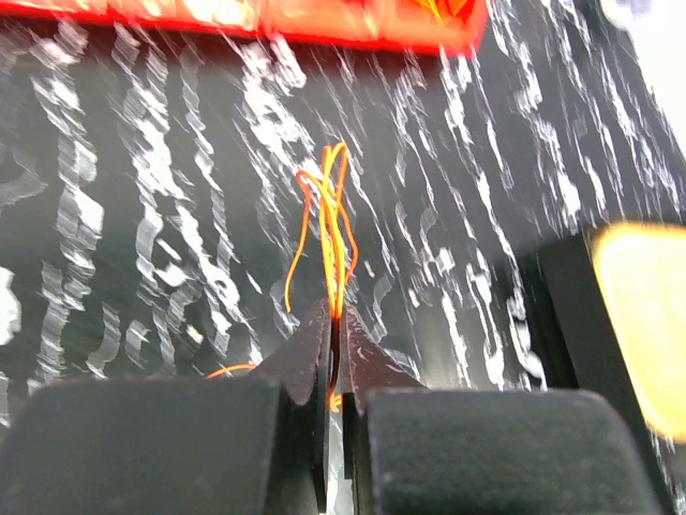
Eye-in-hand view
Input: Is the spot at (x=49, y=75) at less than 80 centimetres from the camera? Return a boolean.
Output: true
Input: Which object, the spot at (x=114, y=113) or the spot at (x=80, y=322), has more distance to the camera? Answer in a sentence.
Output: That would be the spot at (x=114, y=113).
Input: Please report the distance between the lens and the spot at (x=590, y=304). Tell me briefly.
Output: About 36.3 centimetres.
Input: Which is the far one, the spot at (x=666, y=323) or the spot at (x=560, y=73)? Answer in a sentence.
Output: The more distant is the spot at (x=560, y=73).
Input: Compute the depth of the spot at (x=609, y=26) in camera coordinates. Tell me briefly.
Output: Roughly 63.6 centimetres from the viewpoint.
